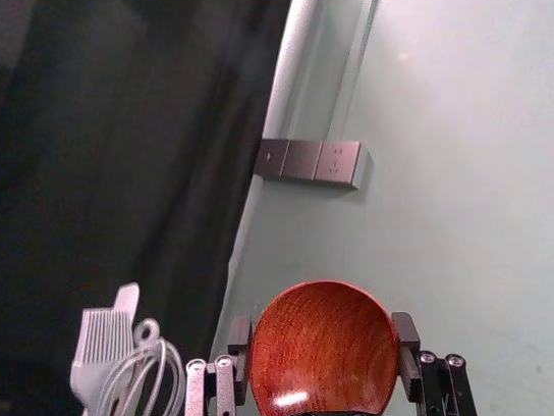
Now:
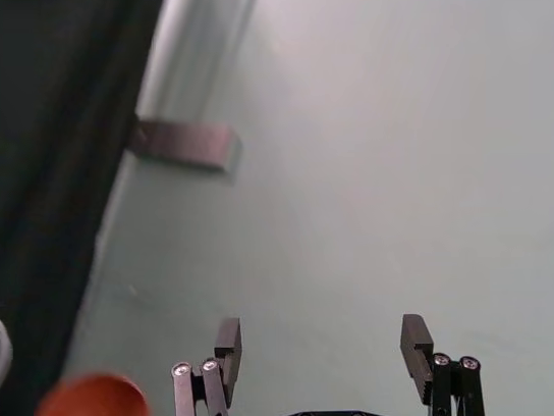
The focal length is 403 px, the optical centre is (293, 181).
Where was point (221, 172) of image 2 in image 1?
[351, 190]
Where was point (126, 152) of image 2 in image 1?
[254, 177]
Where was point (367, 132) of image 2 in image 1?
[524, 136]
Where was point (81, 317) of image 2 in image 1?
[217, 339]
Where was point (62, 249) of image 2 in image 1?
[199, 271]
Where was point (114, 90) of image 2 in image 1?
[242, 114]
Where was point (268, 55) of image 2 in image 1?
[396, 64]
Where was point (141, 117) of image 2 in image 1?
[268, 138]
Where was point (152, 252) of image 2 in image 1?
[283, 275]
